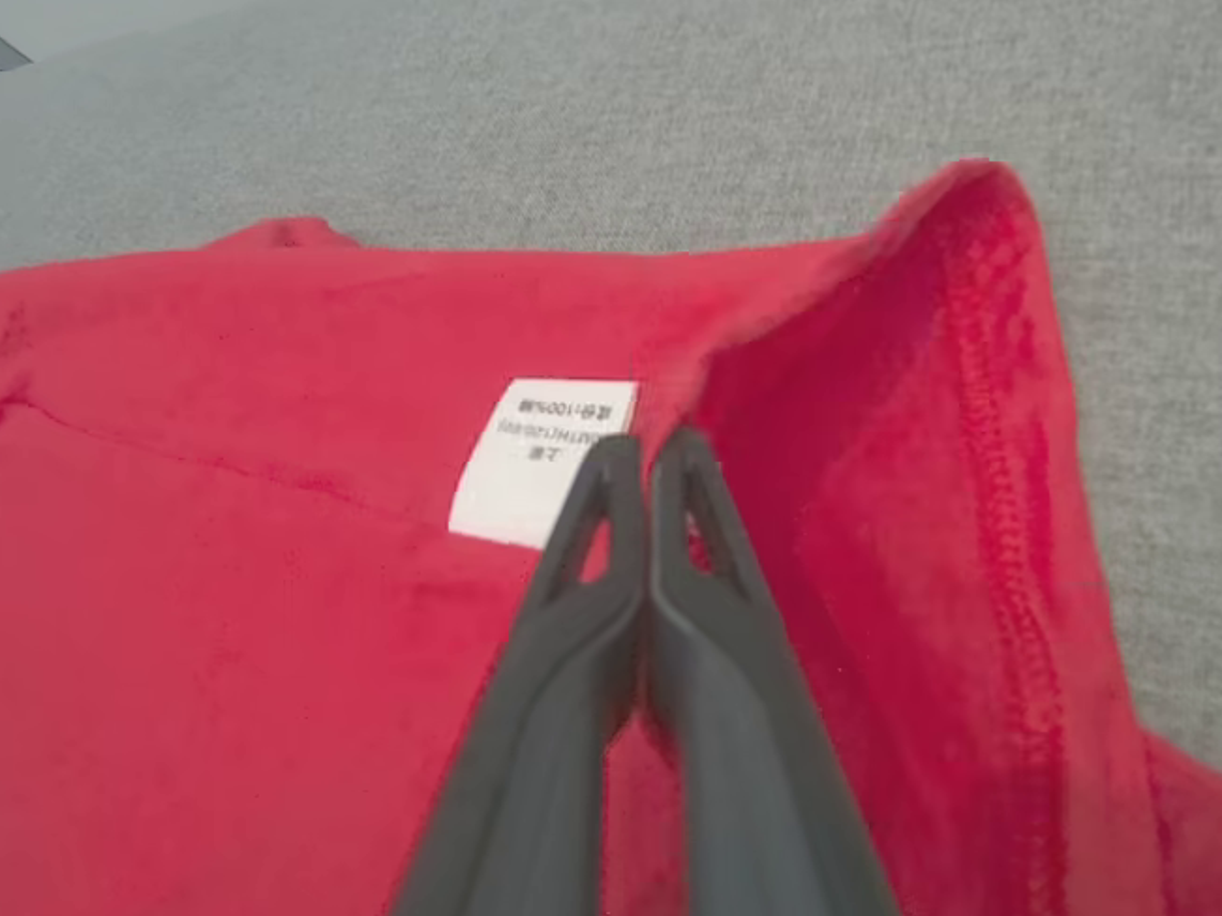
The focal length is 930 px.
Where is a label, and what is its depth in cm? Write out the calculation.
Position in the image: (558, 415)
Endpoints: (475, 536), (586, 382)
Apparent size = sqrt((586 - 475)^2 + (536 - 382)^2) = 190 px
Actual size ≈ 3.2 cm
Depth = focal length * actual size / apparent size = 930 * 3.2 / 190 = 15.7 cm
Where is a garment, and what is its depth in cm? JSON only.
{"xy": [190, 477], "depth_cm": 19.1}
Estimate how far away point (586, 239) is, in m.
0.202
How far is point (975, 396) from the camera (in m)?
0.140
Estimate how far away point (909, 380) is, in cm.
14.4
